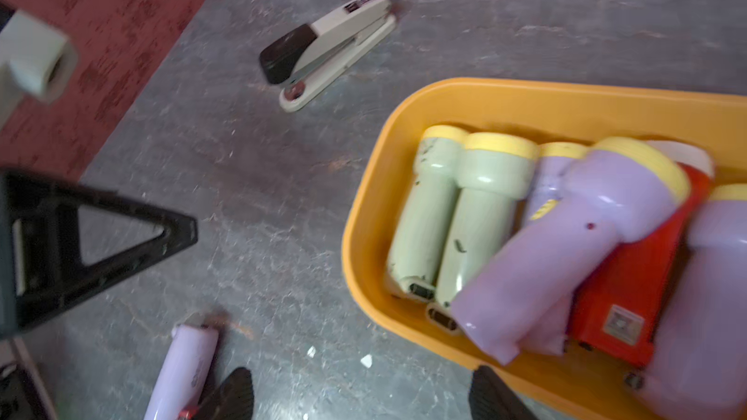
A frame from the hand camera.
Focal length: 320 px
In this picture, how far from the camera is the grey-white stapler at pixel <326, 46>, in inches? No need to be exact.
around 13 inches
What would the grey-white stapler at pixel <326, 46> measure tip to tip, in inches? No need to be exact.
around 6 inches
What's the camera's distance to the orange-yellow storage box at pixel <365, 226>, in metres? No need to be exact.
around 0.22 metres
